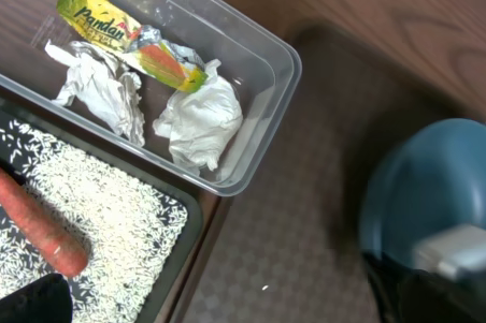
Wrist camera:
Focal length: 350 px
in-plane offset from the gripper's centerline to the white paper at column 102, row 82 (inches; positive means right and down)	[-4, +0]
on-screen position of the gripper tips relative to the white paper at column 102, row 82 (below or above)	below
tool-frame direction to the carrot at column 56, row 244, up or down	down
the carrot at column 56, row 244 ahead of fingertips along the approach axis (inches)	6
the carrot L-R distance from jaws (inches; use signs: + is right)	-6
